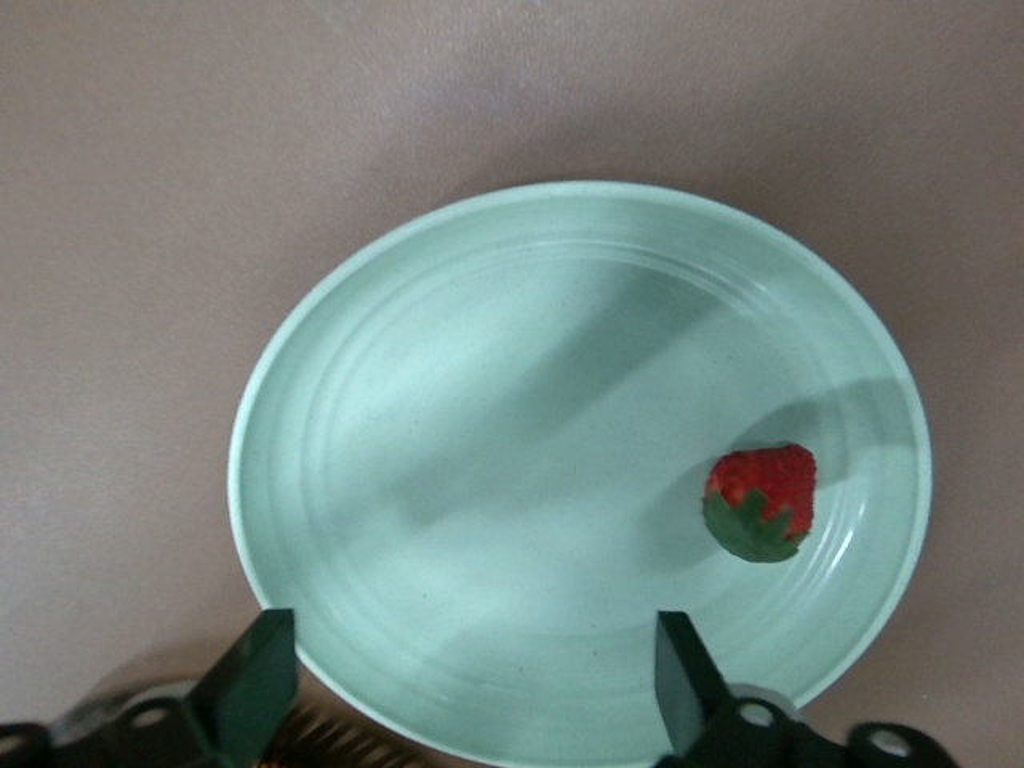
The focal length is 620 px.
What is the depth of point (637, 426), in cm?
18.7
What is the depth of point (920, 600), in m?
0.213
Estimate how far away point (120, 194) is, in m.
0.172
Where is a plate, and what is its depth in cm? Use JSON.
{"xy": [479, 418], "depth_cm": 18.8}
